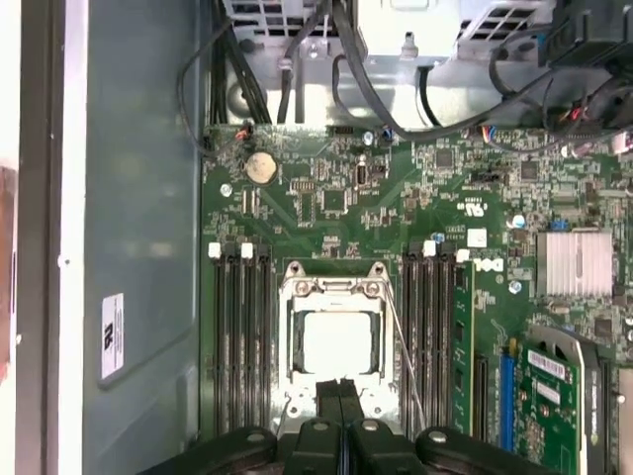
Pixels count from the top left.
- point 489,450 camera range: 10 centimeters
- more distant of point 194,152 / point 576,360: Point 194,152
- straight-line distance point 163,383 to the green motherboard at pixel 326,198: 15 centimeters
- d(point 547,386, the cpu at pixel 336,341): 12 centimeters
